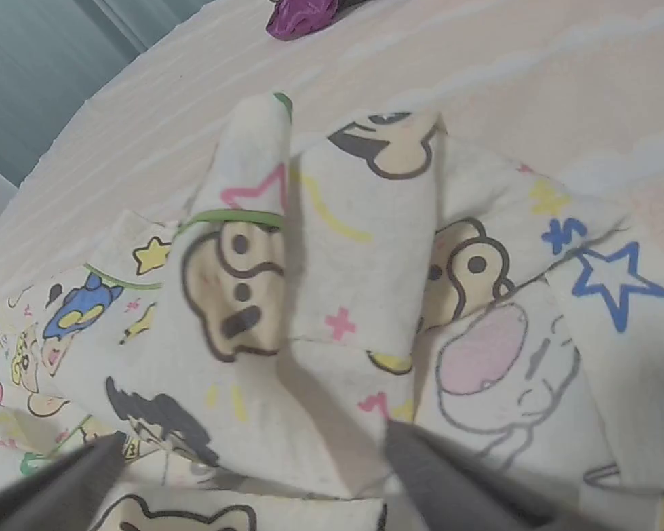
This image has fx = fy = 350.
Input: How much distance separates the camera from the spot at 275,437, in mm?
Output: About 76 mm.
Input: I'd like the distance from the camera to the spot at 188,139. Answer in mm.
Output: About 255 mm.
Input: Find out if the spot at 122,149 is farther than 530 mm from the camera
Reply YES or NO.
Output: NO.
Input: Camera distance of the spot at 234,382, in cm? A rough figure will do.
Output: About 8 cm.
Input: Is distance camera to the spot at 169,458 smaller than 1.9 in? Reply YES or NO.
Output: NO.
